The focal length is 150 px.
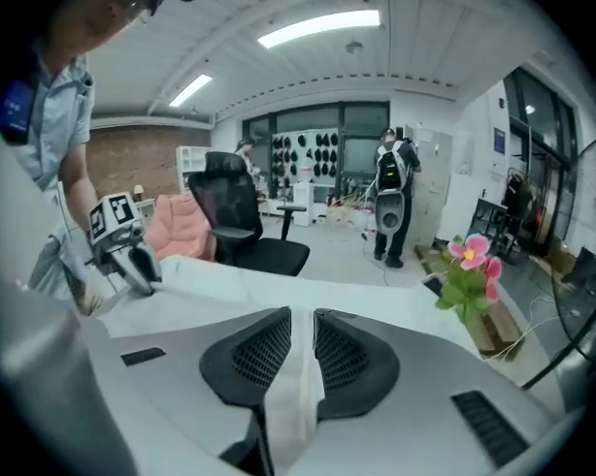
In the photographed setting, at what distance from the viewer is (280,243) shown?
114.5cm

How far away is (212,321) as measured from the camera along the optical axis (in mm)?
194

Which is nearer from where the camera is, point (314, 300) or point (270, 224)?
point (314, 300)

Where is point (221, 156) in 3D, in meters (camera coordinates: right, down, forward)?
(-0.493, -0.524, 0.818)

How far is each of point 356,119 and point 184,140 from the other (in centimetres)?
422.6

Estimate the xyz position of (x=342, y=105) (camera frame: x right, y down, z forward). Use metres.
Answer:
(0.875, -2.708, 2.296)

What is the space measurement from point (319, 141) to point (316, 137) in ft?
0.369

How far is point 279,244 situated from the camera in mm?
1127

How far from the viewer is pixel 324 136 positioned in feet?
8.843

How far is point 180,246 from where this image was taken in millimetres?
1148

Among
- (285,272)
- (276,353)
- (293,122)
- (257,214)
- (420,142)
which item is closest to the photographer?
(276,353)

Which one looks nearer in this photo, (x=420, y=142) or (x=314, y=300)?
(x=314, y=300)

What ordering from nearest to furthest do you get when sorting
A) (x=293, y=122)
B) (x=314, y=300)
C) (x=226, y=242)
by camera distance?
(x=314, y=300), (x=226, y=242), (x=293, y=122)

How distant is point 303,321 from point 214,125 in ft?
17.040

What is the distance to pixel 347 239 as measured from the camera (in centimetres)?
233.9

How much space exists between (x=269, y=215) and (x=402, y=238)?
2897mm

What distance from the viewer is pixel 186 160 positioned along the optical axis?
3.049 metres

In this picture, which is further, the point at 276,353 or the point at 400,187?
the point at 400,187

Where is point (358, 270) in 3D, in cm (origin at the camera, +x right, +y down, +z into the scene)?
(70.9, 38.8, 161.7)

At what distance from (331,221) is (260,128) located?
304.7cm

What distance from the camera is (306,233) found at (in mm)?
2634

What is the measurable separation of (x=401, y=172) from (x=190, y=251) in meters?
2.089

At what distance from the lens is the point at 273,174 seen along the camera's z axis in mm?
3522
